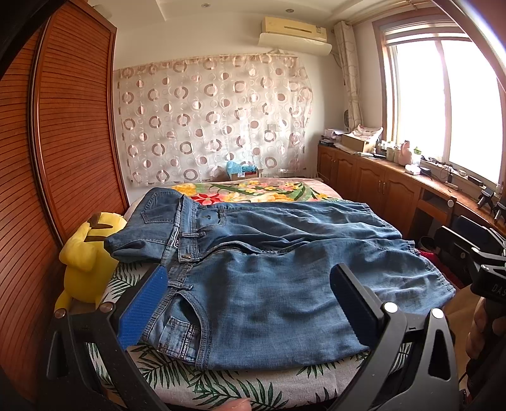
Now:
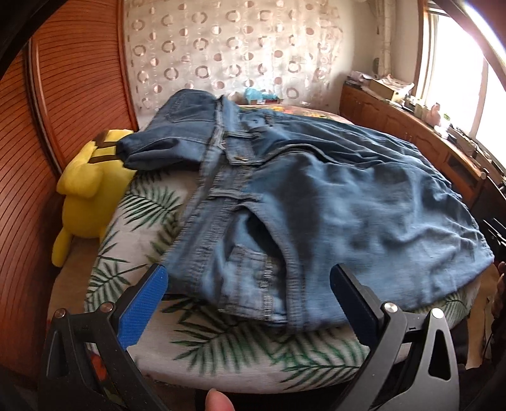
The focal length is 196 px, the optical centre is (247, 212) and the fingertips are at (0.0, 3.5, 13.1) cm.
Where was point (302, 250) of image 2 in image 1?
[212, 322]
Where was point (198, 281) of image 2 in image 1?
[147, 334]
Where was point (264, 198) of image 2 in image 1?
[194, 287]
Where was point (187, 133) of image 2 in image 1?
[152, 236]
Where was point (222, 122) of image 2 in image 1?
[179, 223]
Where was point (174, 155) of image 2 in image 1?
[142, 254]
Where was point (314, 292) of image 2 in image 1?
[216, 348]
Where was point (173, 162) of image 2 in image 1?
[142, 259]
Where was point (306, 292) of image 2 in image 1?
[211, 347]
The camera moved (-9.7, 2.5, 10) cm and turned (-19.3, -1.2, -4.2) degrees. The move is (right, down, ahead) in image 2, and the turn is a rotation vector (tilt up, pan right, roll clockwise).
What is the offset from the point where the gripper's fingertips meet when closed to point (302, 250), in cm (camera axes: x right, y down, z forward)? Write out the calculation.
Same point in image 1: (212, 322)
Lens distortion: too large to triangulate
Depth: about 16.5 cm
Right of the camera: about 4.8 cm
Down from the camera: about 3.3 cm
From the fingertips = (right, down, depth) - fingertips = (4.8, 3.3, 16.5) - (0.0, 3.5, 13.1) = (4.8, -0.2, 3.4) cm
Between the fingers? no
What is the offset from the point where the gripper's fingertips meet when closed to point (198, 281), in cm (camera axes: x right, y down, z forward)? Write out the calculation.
Same point in image 1: (147, 334)
Lens distortion: too large to triangulate
Depth: about 13.4 cm
Right of the camera: about -3.6 cm
Down from the camera: about 5.0 cm
From the fingertips = (right, down, depth) - fingertips = (-3.6, 5.0, 13.4) - (0.0, 3.5, 13.1) = (-3.6, 1.5, 0.3) cm
Between the fingers? maybe
